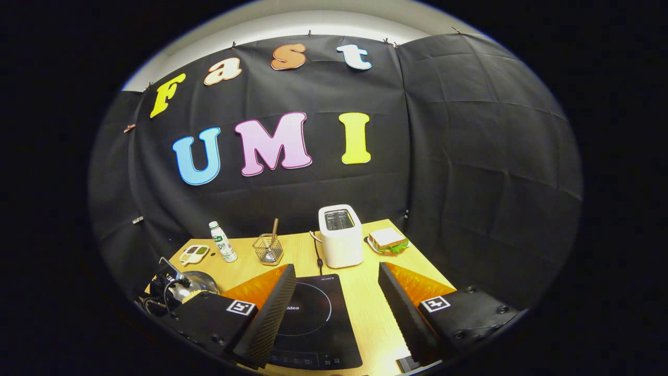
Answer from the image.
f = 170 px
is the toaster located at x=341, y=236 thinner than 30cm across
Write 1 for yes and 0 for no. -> 1
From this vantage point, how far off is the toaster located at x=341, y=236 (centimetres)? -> 46.9cm.
